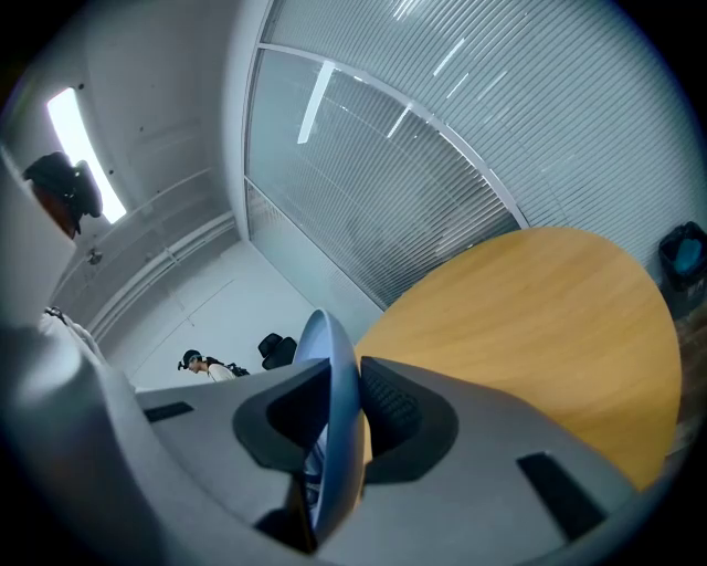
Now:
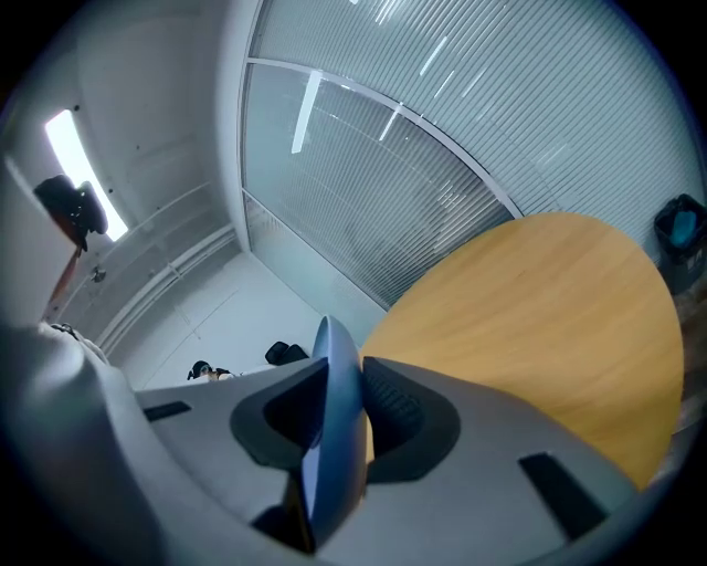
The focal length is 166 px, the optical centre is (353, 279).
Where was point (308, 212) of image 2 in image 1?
[310, 205]
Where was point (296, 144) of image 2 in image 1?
[303, 134]
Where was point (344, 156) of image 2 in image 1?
[351, 150]
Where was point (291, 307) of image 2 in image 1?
[286, 300]
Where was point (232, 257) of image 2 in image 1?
[230, 245]
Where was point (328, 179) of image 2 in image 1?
[333, 172]
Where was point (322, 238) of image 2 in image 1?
[322, 232]
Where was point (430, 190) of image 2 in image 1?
[437, 191]
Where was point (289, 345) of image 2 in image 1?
[283, 337]
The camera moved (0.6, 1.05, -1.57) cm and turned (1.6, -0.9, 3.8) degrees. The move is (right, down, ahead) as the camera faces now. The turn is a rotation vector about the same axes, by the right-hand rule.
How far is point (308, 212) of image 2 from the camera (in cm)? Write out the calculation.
In image 1: (310, 205)
Lens distortion: small
With the camera's turn undone = (310, 205) rotated by (-1.6, 0.9, -3.8) degrees = (309, 214)
Parallax in y = 214 − 212 = 2 px, too small to triangulate
Depth ≈ 112.0 cm
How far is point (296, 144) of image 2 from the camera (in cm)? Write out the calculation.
In image 1: (303, 134)
Lens distortion: too large to triangulate
Depth ≈ 79.1 cm
